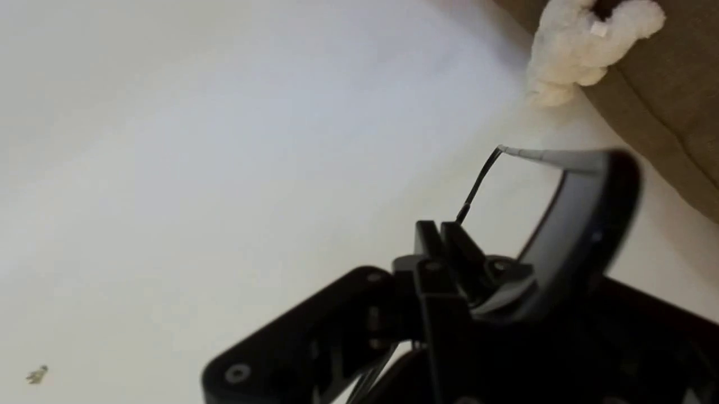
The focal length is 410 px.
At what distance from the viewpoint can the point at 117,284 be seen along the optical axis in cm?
66.2

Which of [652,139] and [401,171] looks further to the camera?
[401,171]

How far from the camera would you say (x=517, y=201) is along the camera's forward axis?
670mm

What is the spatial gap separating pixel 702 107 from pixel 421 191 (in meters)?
0.362

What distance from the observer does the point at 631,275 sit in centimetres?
63.6

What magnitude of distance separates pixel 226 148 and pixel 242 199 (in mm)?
87

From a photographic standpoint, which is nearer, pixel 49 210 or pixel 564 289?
pixel 564 289

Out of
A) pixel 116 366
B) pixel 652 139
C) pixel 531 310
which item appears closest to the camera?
pixel 531 310

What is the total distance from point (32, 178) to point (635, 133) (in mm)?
885

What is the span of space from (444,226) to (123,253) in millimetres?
655

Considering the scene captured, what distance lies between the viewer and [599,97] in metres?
0.533

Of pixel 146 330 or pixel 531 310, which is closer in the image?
pixel 531 310

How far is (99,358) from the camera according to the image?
0.658m

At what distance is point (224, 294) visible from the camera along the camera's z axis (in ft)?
2.179

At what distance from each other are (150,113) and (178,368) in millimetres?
415

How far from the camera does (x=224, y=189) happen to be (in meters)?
0.671

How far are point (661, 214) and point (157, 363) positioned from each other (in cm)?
82.4

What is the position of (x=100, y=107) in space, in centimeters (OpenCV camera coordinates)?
(-42.4, -15.6, 66.9)

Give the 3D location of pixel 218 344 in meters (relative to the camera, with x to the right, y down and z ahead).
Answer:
(-0.230, 0.227, 0.663)

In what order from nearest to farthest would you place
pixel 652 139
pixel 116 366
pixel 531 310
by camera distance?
pixel 531 310 < pixel 652 139 < pixel 116 366

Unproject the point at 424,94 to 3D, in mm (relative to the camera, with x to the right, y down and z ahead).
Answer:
(104, -180, 678)

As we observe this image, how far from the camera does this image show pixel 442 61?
0.680 metres

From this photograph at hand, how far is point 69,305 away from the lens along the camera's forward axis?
660 mm
